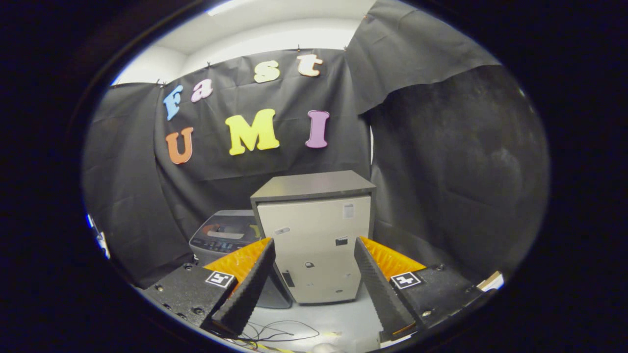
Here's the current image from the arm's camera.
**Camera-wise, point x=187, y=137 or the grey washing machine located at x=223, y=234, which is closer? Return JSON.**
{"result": "grey washing machine located at x=223, y=234"}

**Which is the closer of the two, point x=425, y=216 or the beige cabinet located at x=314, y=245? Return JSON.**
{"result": "beige cabinet located at x=314, y=245"}

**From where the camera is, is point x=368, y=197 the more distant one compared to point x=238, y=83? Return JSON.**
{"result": false}

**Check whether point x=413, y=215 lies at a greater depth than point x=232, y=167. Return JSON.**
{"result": false}

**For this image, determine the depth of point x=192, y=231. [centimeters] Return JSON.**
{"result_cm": 102.9}

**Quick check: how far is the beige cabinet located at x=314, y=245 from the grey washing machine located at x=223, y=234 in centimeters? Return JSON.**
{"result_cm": 41.9}

